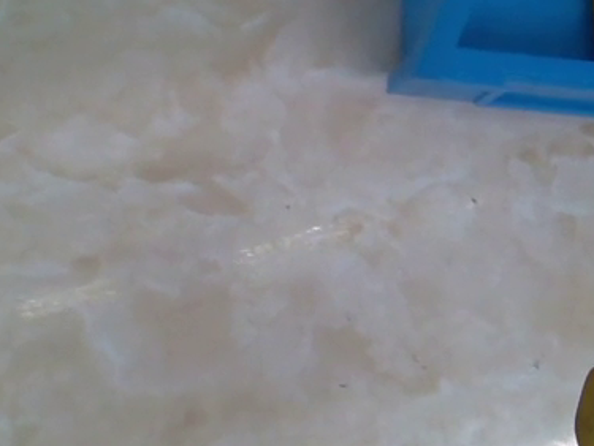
Euclidean the surface at (151, 312)–the surface at (140, 400): 39 millimetres
distance the surface at (241, 361) to the surface at (376, 68): 153 millimetres
3D dist the surface at (29, 32) to the surface at (106, 86): 44 millimetres
depth of the surface at (140, 400): 282 millimetres
